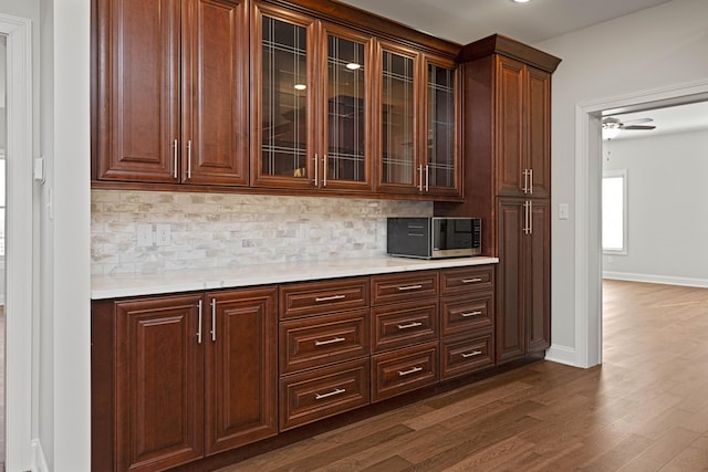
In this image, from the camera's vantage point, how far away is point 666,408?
303 cm

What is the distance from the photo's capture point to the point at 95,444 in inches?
76.5

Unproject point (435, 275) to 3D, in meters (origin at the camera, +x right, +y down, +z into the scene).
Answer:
(0.52, 0.26, 3.16)

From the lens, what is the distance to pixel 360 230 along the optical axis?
141 inches

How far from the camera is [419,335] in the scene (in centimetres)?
309

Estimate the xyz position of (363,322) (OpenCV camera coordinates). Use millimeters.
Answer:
(53, 489, 2787)

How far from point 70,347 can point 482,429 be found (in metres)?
2.09

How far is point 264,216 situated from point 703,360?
12.2ft

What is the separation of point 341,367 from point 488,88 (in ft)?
7.35

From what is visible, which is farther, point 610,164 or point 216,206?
point 610,164

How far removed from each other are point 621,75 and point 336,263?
8.30 ft

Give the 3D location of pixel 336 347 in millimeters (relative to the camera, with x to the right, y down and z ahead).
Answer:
(-93, 607, 2672)

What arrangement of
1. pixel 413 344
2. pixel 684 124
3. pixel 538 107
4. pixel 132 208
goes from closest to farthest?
1. pixel 132 208
2. pixel 413 344
3. pixel 538 107
4. pixel 684 124

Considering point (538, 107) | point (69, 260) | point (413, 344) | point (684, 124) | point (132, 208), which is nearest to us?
point (69, 260)

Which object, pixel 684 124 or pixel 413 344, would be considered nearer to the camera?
pixel 413 344

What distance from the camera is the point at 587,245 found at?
3.85 meters

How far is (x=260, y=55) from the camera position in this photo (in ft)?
8.59

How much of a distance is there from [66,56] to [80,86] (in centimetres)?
11

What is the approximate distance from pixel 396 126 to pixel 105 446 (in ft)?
7.92

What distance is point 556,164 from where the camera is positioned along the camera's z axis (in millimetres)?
4000

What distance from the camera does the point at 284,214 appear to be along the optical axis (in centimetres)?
317

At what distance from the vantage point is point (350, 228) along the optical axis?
3.52 meters

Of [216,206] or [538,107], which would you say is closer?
[216,206]
